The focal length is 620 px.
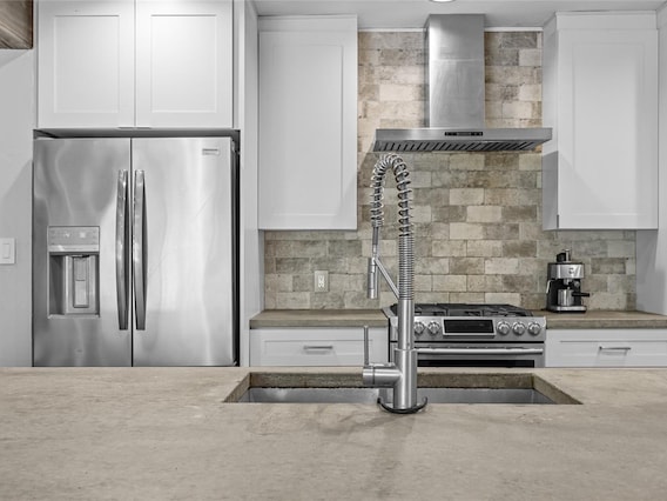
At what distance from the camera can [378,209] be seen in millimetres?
1455

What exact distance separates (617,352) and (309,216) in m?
1.80

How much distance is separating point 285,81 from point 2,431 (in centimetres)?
278

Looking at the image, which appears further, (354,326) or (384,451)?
(354,326)

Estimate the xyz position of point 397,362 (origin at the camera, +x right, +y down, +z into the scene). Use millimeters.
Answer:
(139, 244, 1345)

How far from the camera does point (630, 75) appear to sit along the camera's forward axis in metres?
3.48

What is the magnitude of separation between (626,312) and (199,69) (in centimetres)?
281

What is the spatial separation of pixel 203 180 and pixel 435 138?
1.26 meters

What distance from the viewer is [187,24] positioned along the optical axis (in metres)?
3.14

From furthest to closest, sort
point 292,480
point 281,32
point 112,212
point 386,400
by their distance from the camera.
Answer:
point 281,32
point 112,212
point 386,400
point 292,480

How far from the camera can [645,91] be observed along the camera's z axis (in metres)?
3.48

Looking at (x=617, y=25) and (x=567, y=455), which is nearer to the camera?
(x=567, y=455)

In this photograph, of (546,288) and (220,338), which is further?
(546,288)

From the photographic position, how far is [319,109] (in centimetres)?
356

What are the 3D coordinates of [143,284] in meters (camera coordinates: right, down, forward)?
(-0.92, 0.16, 3.01)

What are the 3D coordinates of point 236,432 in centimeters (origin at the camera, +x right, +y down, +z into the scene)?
(-18, 33, 112)

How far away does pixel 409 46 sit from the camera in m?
3.83

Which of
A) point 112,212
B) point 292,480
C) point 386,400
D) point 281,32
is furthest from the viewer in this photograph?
point 281,32

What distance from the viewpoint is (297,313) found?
11.8ft

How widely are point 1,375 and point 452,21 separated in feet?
9.79

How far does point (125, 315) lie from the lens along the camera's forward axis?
3.00 metres

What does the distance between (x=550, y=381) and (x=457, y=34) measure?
100 inches

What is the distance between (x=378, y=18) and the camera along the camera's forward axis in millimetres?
3633
